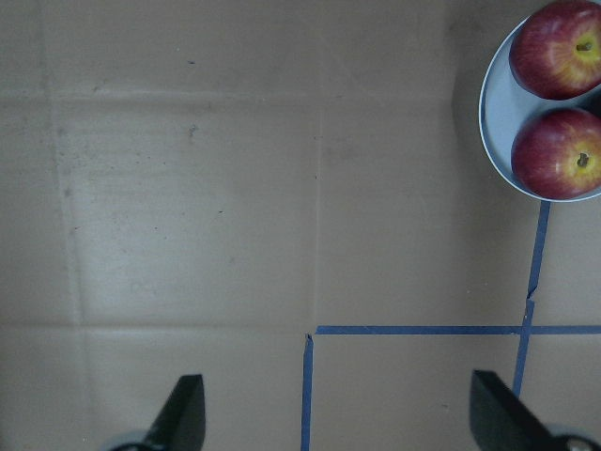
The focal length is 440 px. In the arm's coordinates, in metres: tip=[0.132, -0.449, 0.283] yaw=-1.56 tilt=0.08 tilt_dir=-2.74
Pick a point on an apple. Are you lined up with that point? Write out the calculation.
Apple: at (556, 150)
Spot straight below the gripper: (307, 234)
Gap right in the picture ≈ 0.207 m
Gap up in the picture ≈ 0.078 m
Picture right, in the arm's axes = (cos(yaw), sin(yaw)) = (cos(-1.56), sin(-1.56)) = (0.011, -1.000)
Picture up, in the arm's axes = (-sin(yaw), cos(yaw)) = (1.000, 0.011)
Move = gap right × picture right + gap up × picture up = 0.207 × (0.011, -1.000) + 0.078 × (1.000, 0.011) = (0.080, -0.206) m
Goal = tip + move = (0.132, -0.449) + (0.080, -0.206) = (0.212, -0.655) m
Length of the move = √(0.080² + (-0.206)²) = 0.221 m
Lined up (within 0.02 m)? 0.221 ≥ 0.02, so no
